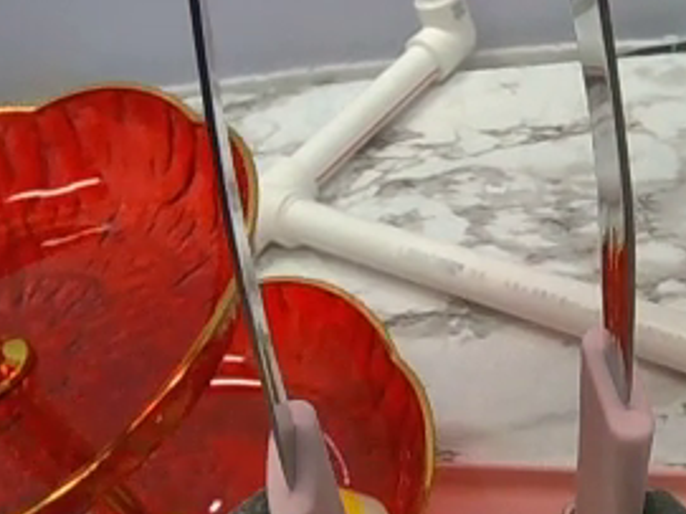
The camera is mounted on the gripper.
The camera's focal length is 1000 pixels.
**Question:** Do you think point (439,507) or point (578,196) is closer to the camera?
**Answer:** point (439,507)

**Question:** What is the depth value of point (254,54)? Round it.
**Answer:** 82 centimeters

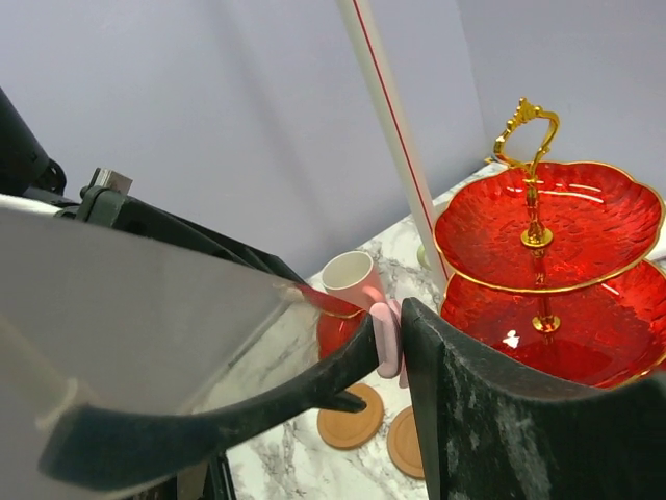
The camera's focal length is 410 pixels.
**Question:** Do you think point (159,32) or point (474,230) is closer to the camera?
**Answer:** point (474,230)

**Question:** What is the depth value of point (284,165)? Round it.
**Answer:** 74 centimeters

